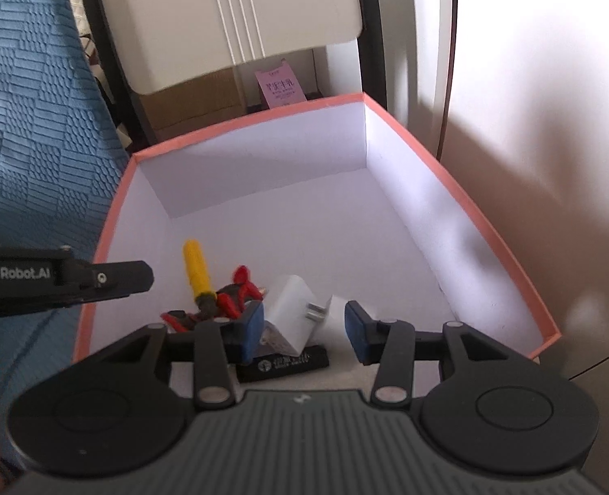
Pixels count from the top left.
From the camera's viewpoint, is the point at <114, 23> closer in than the point at <257, 78>? Return a boolean.
Answer: True
Find the distance between the point at <188, 60> and the camera. (Unit: cm)
Answer: About 28.9 cm
Looking at this photo, what's the depth of the point at <409, 336>? (Unit: cm)
Answer: About 8.4 cm
